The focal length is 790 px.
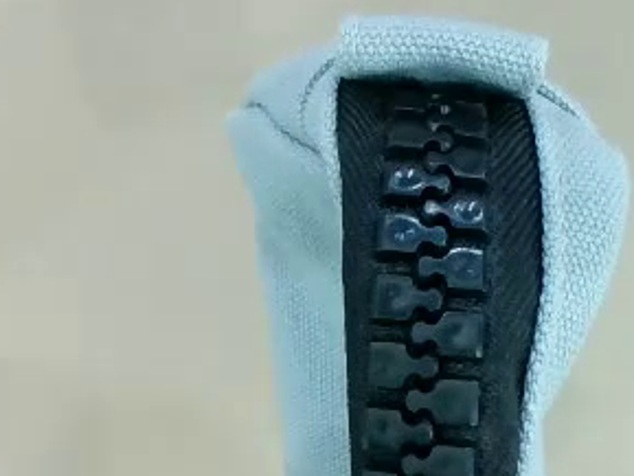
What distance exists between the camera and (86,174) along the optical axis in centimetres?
37.4

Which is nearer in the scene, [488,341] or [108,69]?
[488,341]

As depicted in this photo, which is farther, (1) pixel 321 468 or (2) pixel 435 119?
(1) pixel 321 468

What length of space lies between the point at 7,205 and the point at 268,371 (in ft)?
0.506

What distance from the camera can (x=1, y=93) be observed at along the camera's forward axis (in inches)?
14.34

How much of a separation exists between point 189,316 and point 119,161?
83 millimetres

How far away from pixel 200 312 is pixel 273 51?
0.130 meters

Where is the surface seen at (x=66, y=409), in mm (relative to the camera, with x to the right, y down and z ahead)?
(-131, 87, 395)

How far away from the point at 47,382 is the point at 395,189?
348mm

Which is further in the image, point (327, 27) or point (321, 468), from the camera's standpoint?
point (327, 27)

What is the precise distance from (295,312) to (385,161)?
4.9 centimetres

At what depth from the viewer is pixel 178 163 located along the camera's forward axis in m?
0.375

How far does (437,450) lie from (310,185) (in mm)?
52

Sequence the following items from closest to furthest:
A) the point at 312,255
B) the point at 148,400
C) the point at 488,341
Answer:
the point at 488,341 → the point at 312,255 → the point at 148,400

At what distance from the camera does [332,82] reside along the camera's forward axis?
102 mm

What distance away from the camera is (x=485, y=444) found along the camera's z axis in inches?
3.30

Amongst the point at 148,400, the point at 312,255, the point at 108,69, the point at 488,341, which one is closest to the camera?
the point at 488,341

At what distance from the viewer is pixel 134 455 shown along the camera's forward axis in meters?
0.401

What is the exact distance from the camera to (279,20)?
36.4cm

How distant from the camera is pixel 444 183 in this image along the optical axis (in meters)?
0.087

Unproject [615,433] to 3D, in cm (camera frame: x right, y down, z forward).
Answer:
(16.4, 10.9, 41.3)

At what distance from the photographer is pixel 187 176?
37.6cm

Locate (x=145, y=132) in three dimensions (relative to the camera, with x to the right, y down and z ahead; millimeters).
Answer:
(-82, -50, 371)
